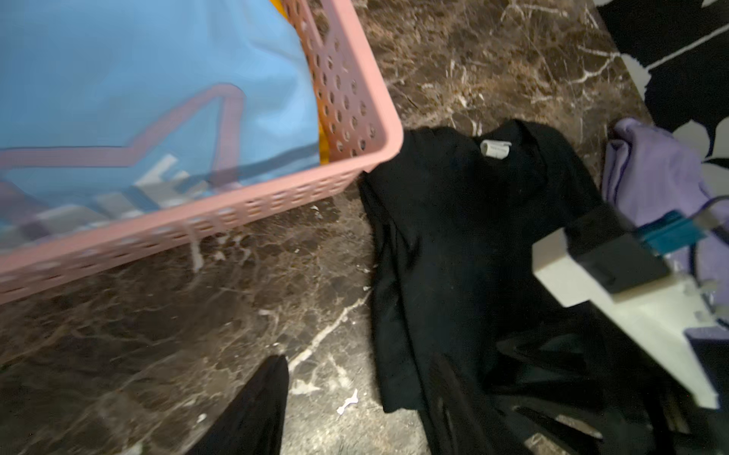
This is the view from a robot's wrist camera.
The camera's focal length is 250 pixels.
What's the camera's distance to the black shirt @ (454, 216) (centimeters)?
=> 24.1
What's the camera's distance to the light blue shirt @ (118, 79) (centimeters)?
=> 14.8
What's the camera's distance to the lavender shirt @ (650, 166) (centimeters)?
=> 33.5
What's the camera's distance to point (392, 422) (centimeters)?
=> 19.3
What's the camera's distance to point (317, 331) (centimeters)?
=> 19.0
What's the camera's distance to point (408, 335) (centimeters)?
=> 20.3
